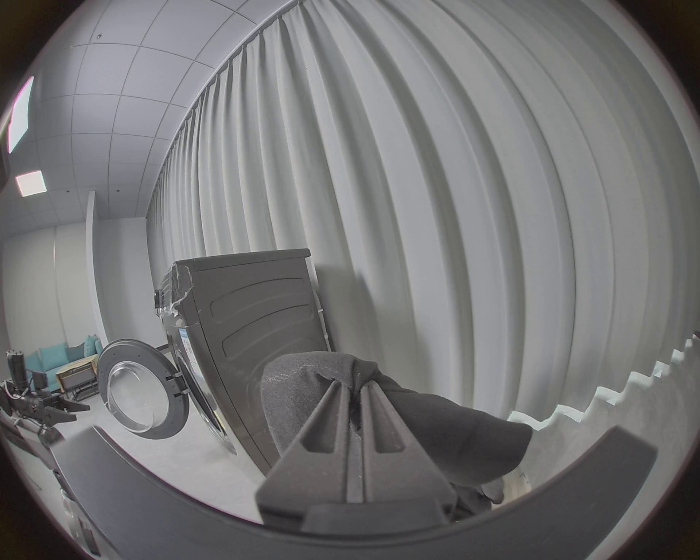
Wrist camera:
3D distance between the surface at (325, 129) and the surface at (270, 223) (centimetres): 53.7
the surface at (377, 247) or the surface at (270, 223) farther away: surface at (270, 223)
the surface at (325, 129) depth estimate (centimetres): 67.5
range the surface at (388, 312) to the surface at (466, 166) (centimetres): 54.3
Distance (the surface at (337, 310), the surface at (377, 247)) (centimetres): 29.9
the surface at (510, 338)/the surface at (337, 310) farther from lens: surface at (337, 310)
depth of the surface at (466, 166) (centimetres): 46.4
